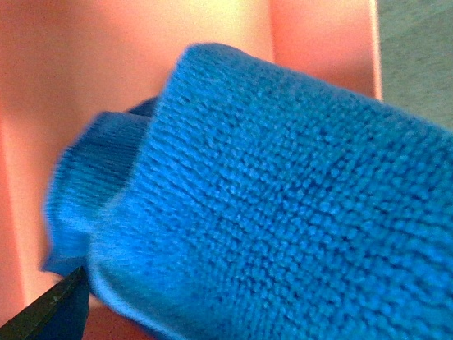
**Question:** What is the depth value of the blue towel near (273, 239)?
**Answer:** ~7.1 cm

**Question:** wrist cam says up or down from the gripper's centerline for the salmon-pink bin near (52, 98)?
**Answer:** up

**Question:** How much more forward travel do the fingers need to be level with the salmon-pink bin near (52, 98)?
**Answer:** ~17.0 cm

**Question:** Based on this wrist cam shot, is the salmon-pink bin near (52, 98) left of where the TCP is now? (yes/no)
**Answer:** yes

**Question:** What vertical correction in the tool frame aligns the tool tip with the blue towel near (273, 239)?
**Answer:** up: 2.7 cm

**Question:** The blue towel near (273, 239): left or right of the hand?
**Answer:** right

